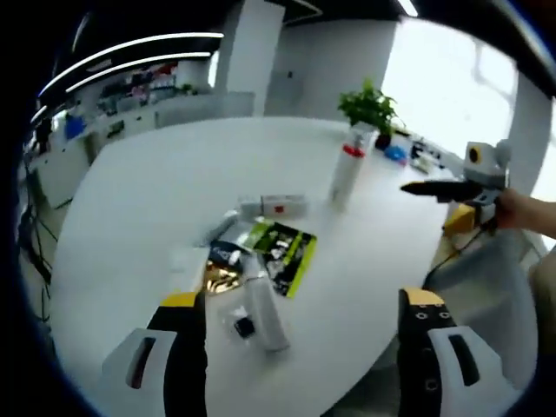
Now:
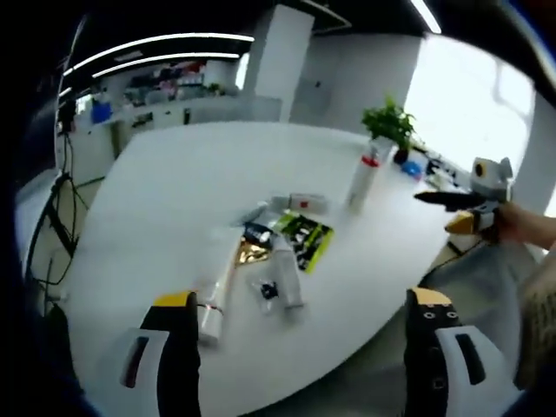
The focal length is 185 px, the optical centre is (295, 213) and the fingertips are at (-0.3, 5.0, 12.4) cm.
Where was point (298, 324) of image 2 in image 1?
[282, 364]
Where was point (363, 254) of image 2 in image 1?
[353, 263]
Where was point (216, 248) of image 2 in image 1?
[177, 276]
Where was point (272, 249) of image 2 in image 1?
[243, 275]
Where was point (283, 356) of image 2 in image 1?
[270, 403]
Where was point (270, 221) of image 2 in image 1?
[241, 233]
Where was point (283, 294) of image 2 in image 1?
[260, 336]
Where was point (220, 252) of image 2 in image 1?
[181, 282]
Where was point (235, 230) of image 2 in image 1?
[199, 251]
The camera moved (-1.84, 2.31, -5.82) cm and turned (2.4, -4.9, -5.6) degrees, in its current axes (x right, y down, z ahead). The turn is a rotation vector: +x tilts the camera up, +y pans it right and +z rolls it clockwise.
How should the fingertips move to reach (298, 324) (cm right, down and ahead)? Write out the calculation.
Match in image 1: (282, 364)
Lens distortion: too large to triangulate
Depth ≈ 19.9 cm
Right of the camera ≈ 0.4 cm
Down from the camera ≈ 13.7 cm
From the fingertips = (right, down, depth) − fingertips = (0.4, 13.7, 19.9) − (-0.3, 5.0, 12.4) = (0.7, 8.7, 7.5) cm
Would closing now pinch that exact spot? no
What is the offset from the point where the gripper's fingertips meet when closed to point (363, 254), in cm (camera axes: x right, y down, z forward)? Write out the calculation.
Match in image 1: (353, 263)
Lens distortion: small
Without the rotation = (353, 263) rotated by (-2.4, 4.9, 5.6) degrees = (366, 280)
Disparity in y = 280 − 254 = 26 px
Pixels from centre = 280 − 213 = 67 px
Depth = (focal length × move down − pixels from centre × move ahead) / disparity = (185 × 2.31 − 67 × (-5.82)) / 26 = (427.35 − (-389.94)) / 26 = 817.29 / 26 = 31.4 cm
Right of the camera ≈ 12.3 cm
Down from the camera ≈ 7.5 cm
From the fingertips = (right, down, depth) − fingertips = (12.3, 7.5, 31.4) − (-0.3, 5.0, 12.4) = (12.6, 2.5, 19.0) cm
Would closing now pinch that exact spot? no
